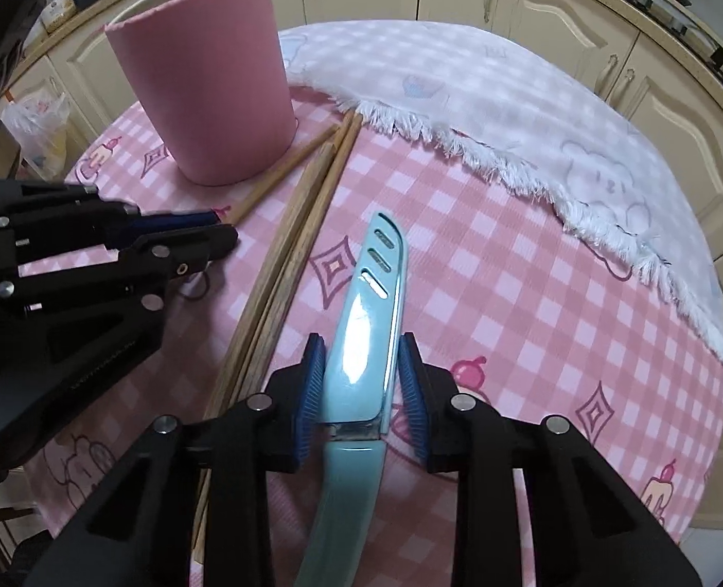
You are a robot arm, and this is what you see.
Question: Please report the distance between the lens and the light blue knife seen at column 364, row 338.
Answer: Depth: 123 mm.

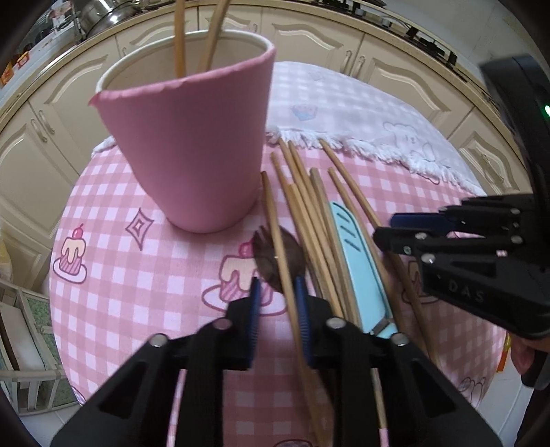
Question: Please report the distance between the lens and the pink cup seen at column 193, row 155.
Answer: Depth: 76 mm.

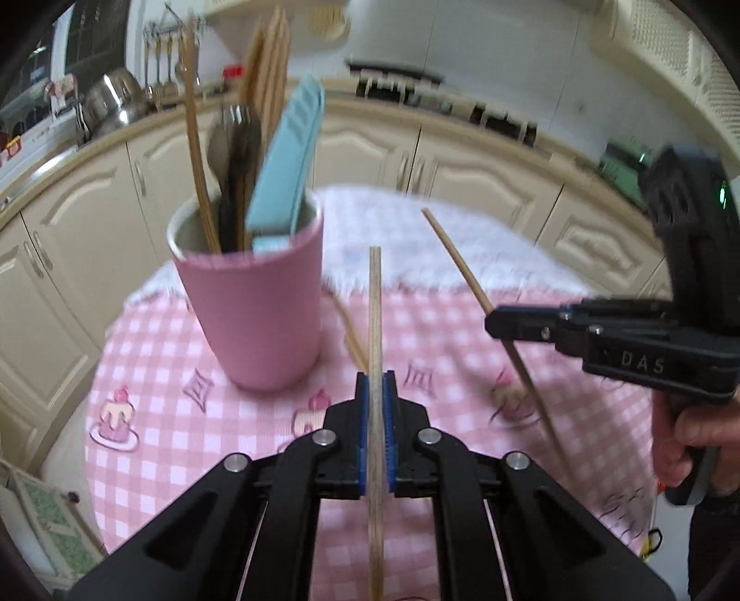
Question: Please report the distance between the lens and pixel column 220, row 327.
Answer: Depth: 127 mm.

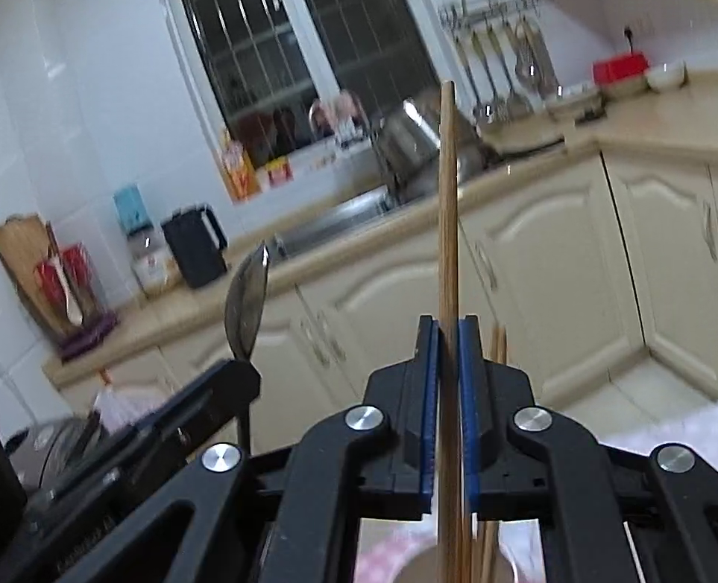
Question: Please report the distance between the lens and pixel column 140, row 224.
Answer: Depth: 1508 mm.

